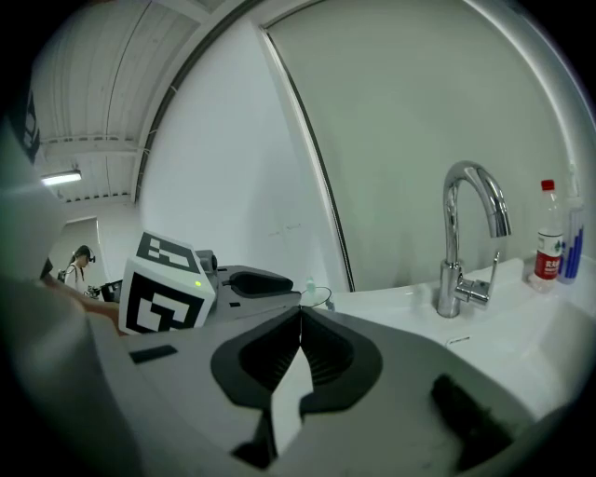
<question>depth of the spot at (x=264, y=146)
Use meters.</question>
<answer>The spot at (x=264, y=146) sits about 0.365 meters away.</answer>
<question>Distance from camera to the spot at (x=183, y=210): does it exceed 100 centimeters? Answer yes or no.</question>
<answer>No.</answer>
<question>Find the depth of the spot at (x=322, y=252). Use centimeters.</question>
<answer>Roughly 34.8 centimeters.</answer>
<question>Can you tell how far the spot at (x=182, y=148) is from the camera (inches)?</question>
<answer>25.0 inches, roughly.</answer>
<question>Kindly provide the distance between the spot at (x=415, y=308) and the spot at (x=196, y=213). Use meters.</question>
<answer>approx 0.887 meters</answer>
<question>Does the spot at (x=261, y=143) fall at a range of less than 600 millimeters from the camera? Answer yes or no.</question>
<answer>Yes.</answer>
